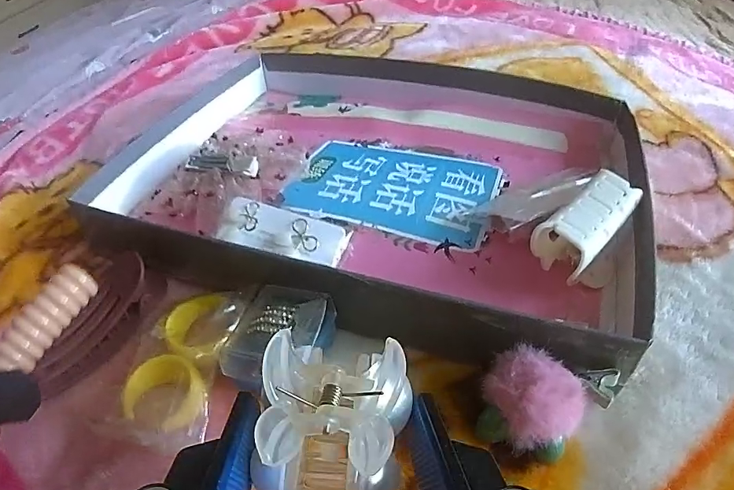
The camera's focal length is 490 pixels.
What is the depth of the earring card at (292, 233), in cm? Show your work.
Real size ~ 6.6 cm
Endpoints: (222, 215), (346, 247)
Size in pixels = sqrt((346 - 222)**2 + (247 - 215)**2) = 128 px
Depth = focal length * real size / size in pixels = 490 * 6.6 / 128 = 25.3 cm
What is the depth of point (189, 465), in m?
0.089
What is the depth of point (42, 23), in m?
1.788
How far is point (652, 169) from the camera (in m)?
0.285
